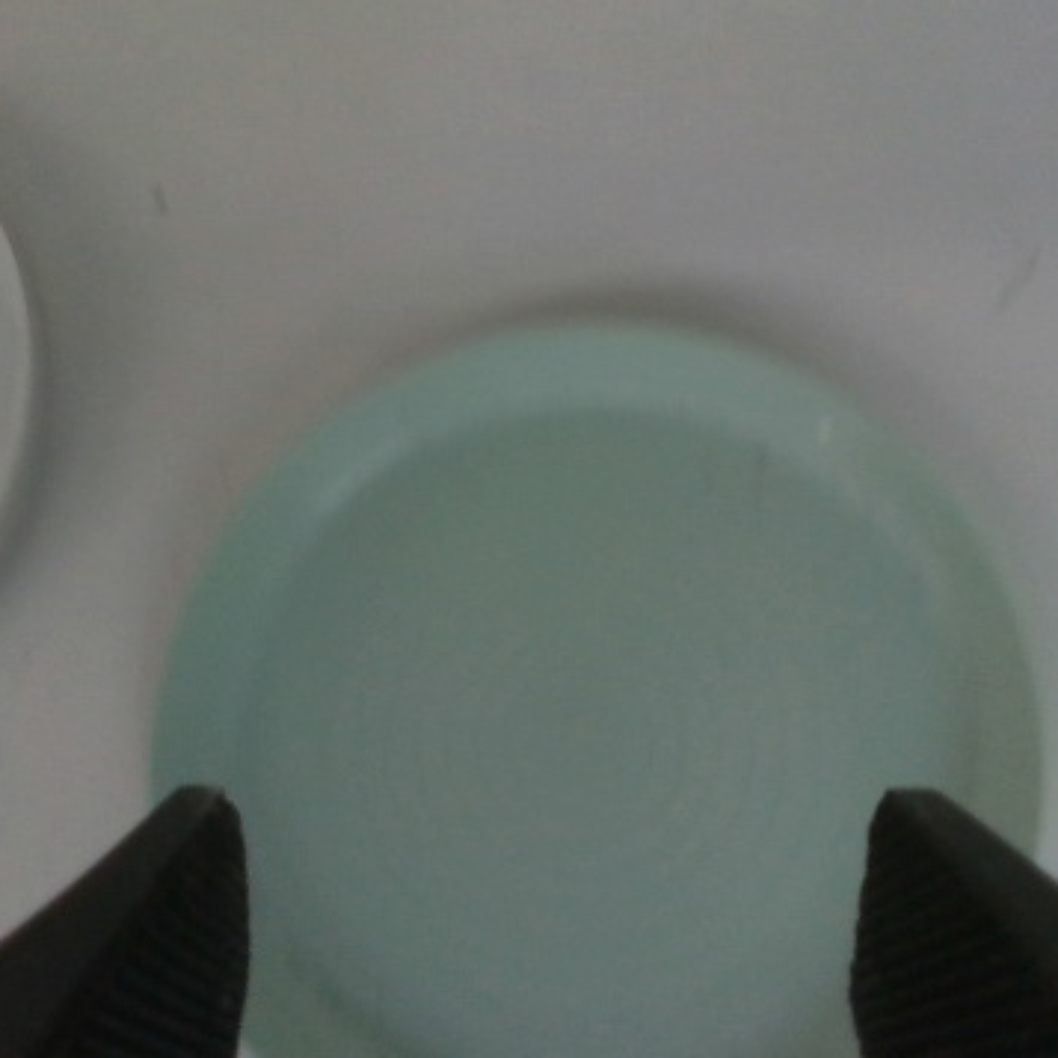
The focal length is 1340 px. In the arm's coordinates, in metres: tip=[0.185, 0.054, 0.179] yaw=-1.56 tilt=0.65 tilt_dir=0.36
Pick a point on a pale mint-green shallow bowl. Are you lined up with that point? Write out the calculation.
Pale mint-green shallow bowl: at (603, 623)
Going straight down, the gripper lands at: (728, 876)
Gap right in the picture ~ -0.025 m
Gap up in the picture ~ 0.055 m
Picture right, in the arm's axes = (cos(yaw), sin(yaw)) = (cos(-1.56), sin(-1.56)) = (0.011, -1.000)
Picture up, in the arm's axes = (-sin(yaw), cos(yaw)) = (1.000, 0.011)
Move = gap right * picture right + gap up * picture up = -0.025 * (0.011, -1.000) + 0.055 * (1.000, 0.011) = (0.055, 0.026) m
Goal = tip + move = (0.185, 0.054) + (0.055, 0.026) = (0.240, 0.080) m
Length of the move = sqrt(0.055**2 + 0.026**2) = 0.061 m
Lined up (within 0.02 m)? 0.061 >= 0.02, so no
